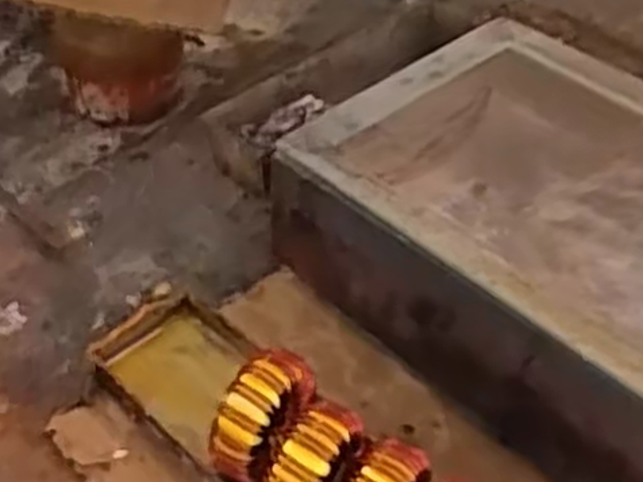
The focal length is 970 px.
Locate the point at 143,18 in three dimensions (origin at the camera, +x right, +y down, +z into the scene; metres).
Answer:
(-0.093, -0.117, 0.501)

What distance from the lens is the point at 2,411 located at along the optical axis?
428mm

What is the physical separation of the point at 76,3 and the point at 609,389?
0.323 meters

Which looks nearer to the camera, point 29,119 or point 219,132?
point 219,132

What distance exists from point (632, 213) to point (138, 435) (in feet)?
0.751

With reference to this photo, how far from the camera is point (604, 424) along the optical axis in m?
0.365

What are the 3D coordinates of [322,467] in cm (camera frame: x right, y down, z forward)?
(0.0, 8.0, 35.2)

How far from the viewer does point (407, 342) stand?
437 millimetres

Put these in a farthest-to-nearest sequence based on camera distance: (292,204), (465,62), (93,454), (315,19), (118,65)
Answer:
1. (315,19)
2. (118,65)
3. (465,62)
4. (292,204)
5. (93,454)

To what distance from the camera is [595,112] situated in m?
0.468

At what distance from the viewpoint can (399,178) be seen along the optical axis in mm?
427

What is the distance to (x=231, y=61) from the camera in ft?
2.260

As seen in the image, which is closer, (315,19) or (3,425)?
(3,425)

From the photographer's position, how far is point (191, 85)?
65.5cm

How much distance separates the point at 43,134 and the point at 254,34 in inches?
7.08

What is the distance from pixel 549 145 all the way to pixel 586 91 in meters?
0.051

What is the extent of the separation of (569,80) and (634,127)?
4.1 centimetres

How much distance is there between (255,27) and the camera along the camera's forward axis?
2.340 feet

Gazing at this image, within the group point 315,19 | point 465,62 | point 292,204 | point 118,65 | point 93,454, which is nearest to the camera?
point 93,454

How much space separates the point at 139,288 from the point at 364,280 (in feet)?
0.418

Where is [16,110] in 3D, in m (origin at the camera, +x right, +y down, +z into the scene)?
(-0.203, -0.087, 0.628)

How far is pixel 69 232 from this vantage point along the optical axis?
50.8 cm

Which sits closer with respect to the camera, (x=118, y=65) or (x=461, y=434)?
(x=461, y=434)
